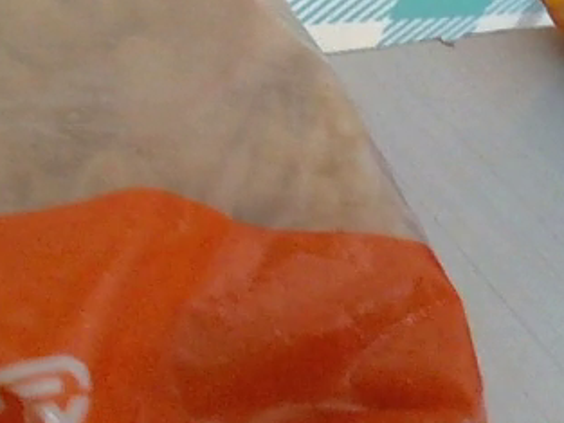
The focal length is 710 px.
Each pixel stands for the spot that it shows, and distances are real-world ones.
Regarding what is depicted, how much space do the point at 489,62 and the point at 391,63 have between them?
0.045 meters

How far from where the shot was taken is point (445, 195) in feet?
0.703

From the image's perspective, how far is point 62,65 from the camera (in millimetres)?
187

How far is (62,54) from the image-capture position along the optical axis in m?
0.189

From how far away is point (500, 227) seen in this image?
0.694 ft

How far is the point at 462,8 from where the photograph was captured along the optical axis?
1.675 feet

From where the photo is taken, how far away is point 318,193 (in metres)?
0.187

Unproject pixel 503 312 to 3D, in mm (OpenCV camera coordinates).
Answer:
(56, 26, 188)

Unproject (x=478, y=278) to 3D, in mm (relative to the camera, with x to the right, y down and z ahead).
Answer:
(52, 18, 195)

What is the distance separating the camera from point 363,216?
18.8 cm

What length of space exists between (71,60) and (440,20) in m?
0.373

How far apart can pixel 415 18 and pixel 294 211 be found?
1.164 ft

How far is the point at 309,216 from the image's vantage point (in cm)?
18.0

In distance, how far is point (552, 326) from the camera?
19.0cm

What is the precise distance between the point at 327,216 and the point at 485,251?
0.163 ft

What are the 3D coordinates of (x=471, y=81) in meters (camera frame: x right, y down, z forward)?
(0.068, -0.047, 0.264)
